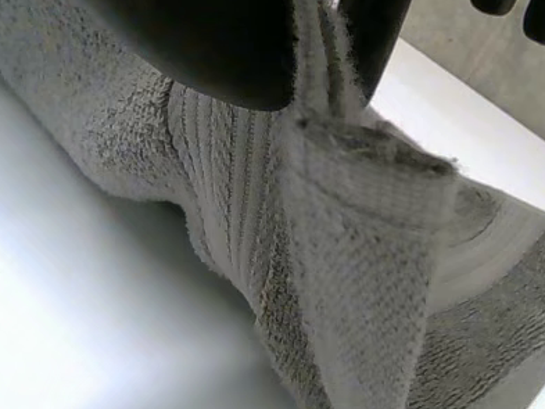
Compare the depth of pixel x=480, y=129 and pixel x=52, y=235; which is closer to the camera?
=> pixel x=52, y=235
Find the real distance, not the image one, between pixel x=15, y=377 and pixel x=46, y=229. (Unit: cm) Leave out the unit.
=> 8.3
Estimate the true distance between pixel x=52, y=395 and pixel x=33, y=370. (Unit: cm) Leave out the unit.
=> 1.4
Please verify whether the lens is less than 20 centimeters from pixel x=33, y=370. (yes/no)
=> no
